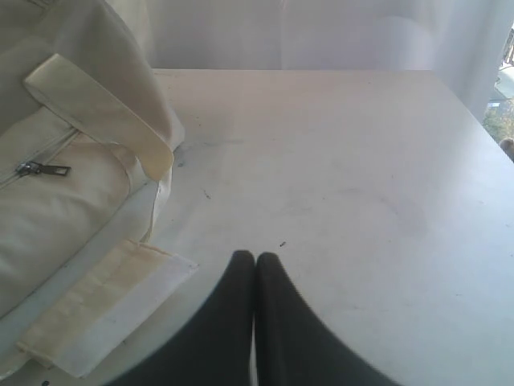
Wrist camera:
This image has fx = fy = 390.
Query: What depth would a depth sensor at the camera report for the zipper slider? [millimeters]
Result: The zipper slider sits about 328 mm away.
Query: What's the left-right separation from the fingertips to the zipper slider? [millimeters]
Result: Around 184 mm to the left.
Query: What's the approach-axis offset to the bag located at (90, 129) from the fingertips? [millimeters]
Result: Looks like 261 mm.
Query: Is the bag on the left or right of the gripper as seen in the photo?
Result: For the bag, it's left.
